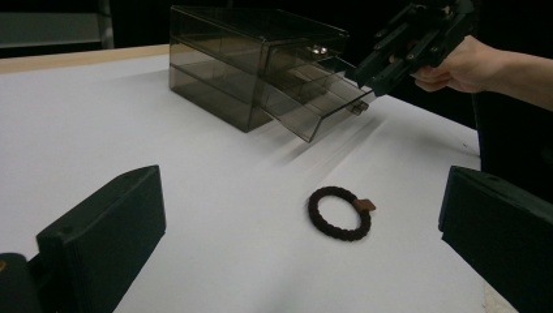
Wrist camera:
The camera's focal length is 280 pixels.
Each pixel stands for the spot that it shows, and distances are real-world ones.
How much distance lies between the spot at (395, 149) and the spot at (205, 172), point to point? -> 10.3 in.
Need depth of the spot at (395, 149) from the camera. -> 15.2 in.
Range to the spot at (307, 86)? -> 15.8 in.
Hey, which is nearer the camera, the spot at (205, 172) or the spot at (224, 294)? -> The spot at (224, 294).
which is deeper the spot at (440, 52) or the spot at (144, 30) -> The spot at (144, 30).
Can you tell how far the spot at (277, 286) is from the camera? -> 7.3 in.
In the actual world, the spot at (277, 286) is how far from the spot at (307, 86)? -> 11.3 in.
